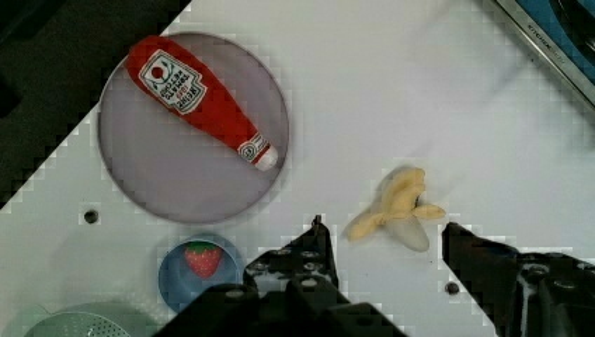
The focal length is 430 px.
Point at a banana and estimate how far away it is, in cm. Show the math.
Position in the image: (396, 211)
Endpoints: (381, 201), (428, 241)
Apparent span = sqrt((428 - 381)^2 + (241 - 201)^2) = 62 px
True span ≈ 8.4 cm
Depth = focal length * true span / apparent span = 430 * 8.4 / 62 = 58.3 cm
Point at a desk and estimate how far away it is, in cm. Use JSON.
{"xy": [393, 90], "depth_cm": 59.7}
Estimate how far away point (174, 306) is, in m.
0.576
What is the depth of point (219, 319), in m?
0.093
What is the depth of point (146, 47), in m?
0.539
